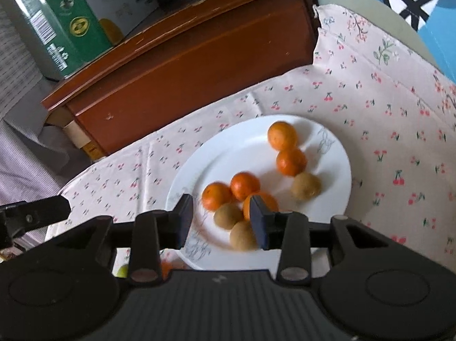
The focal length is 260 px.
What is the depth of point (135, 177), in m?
0.383
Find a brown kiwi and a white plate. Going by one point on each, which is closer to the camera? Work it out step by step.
Brown kiwi: pixel (307, 184), depth: about 21.8 cm
White plate: pixel (242, 147), depth: about 32.1 cm
Compare the depths: 21.8 < 32.1
Closer to the camera: brown kiwi
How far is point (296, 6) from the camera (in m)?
0.335
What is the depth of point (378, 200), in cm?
19.7
